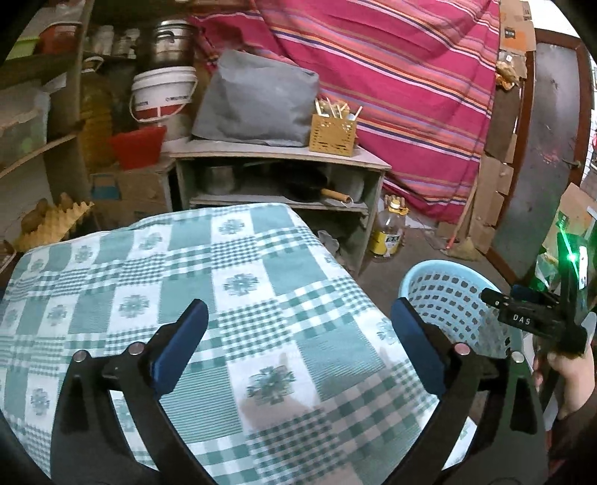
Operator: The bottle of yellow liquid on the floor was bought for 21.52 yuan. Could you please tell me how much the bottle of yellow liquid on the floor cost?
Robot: The bottle of yellow liquid cost 21.52 yuan.
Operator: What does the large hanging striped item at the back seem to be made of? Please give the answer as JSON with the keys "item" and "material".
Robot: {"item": "hanging striped item", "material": "fabric"}
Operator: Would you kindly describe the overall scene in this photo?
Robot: The photo shows a cluttered room with a table covered by a patterned cloth in the foreground and a low shelf unit behind it. Buckets, containers and cardboard boxes are stored around the room, and a bright striped fabric hangs at the back. Dark gripper jaws appear at the bottom, and a hand holds another device on the right.
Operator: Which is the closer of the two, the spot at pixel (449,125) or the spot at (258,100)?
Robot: spot at (258,100)
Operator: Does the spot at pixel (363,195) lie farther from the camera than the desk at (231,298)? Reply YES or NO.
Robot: YES
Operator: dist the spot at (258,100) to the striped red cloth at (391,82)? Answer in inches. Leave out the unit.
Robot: 27.4
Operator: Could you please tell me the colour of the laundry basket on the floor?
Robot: The laundry basket is light blue.
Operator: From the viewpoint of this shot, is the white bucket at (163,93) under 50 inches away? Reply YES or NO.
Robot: YES
